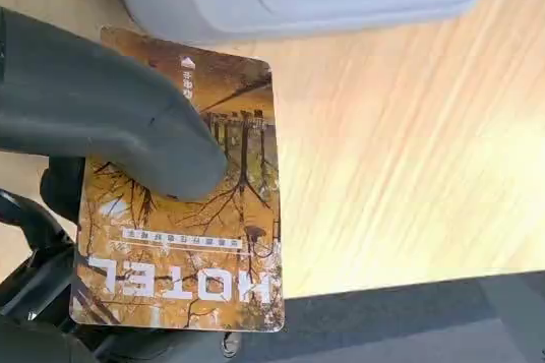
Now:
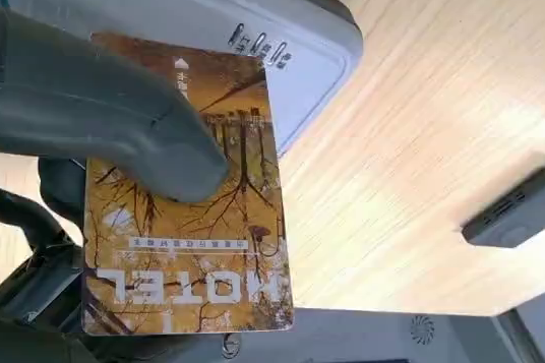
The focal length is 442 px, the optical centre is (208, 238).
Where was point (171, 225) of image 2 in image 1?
moved
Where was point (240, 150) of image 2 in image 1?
moved
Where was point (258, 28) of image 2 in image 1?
out of view
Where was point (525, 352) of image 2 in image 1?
out of view
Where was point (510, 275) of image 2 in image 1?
out of view
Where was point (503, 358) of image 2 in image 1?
out of view
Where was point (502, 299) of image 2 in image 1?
out of view
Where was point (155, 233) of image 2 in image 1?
moved
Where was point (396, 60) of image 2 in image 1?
out of view
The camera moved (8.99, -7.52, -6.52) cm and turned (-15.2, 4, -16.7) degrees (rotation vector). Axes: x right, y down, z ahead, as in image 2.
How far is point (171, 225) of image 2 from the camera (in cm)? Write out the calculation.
In image 1: it moved, so can't triangulate
Depth by eye ≈ 11.2 cm
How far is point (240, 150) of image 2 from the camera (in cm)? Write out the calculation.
In image 1: it moved, so can't triangulate
Depth by eye ≈ 12.4 cm
